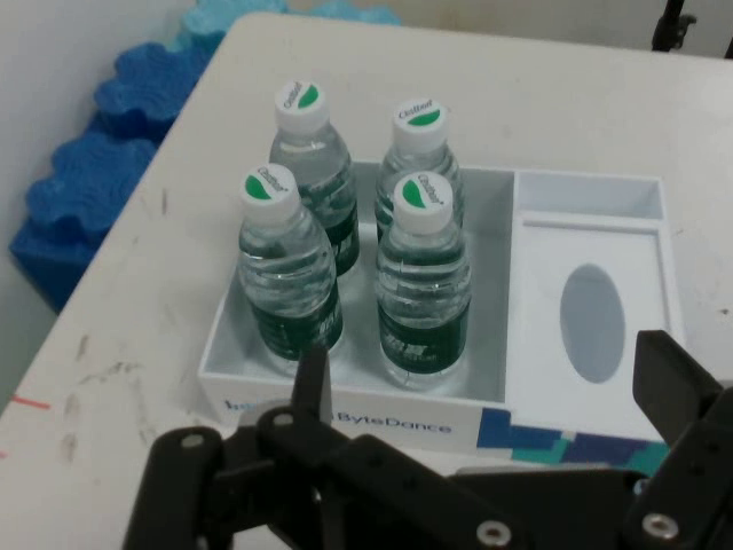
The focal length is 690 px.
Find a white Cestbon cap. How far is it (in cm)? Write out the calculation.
Position in the image: (424, 194)
Edges: (422, 172), (422, 234)
Size in pixels = 234 − 172 = 62 px
True size ≈ 3.4 cm
Depth = focal length × true size / size in pixels = 690 × 3.4 / 62 = 37.8 cm
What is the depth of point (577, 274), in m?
0.47
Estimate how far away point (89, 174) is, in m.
0.69
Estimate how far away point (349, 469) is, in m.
0.11
